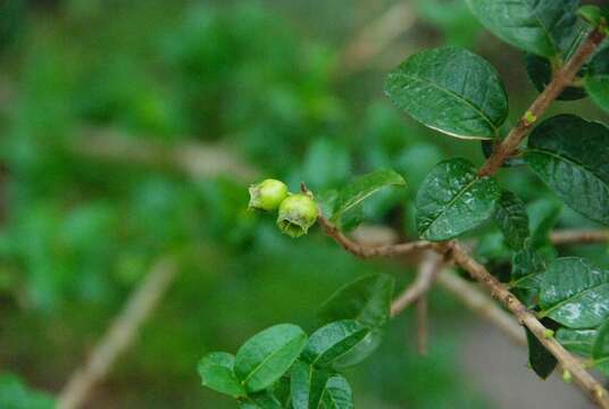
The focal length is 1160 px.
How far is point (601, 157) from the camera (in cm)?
22.8
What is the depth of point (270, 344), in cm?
23.8
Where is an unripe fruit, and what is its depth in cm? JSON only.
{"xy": [297, 215], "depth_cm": 22.0}
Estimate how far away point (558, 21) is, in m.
0.22
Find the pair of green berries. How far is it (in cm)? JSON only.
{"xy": [285, 205], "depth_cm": 22.1}
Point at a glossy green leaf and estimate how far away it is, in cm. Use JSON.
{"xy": [450, 92], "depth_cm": 23.4}
